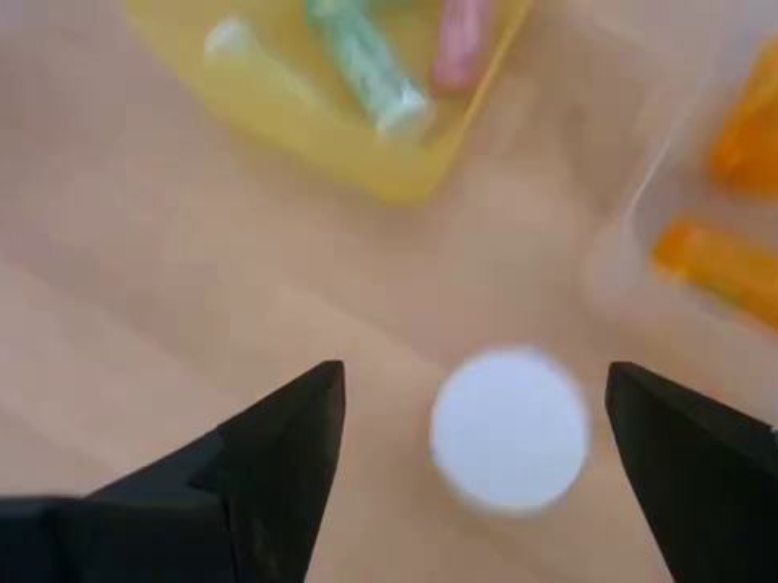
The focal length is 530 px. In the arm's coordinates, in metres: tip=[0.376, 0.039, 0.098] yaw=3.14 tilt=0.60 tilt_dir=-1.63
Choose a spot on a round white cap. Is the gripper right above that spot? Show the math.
Round white cap: at (509, 429)
Where the gripper would land: (470, 390)
Offset right in the image ≈ 0.011 m
Offset up in the image ≈ -0.011 m
Image right, in the arm's axes = (cos(yaw), sin(yaw)) = (cos(3.14), sin(3.14)) = (-1.000, 0.002)
Image up, in the arm's axes = (-sin(yaw), cos(yaw)) = (-0.002, -1.000)
Move = offset right · image right + offset up · image up = 0.011 · (-1.000, 0.002) + (-0.011) · (-0.002, -1.000) = (-0.011, 0.011) m
Goal = tip + move = (0.376, 0.039) + (-0.011, 0.011) = (0.365, 0.050) m
Length of the move = √((-0.011)² + 0.011²) = 0.016 m
Lined up (within 0.02 m)? 0.016 < 0.02, so yes
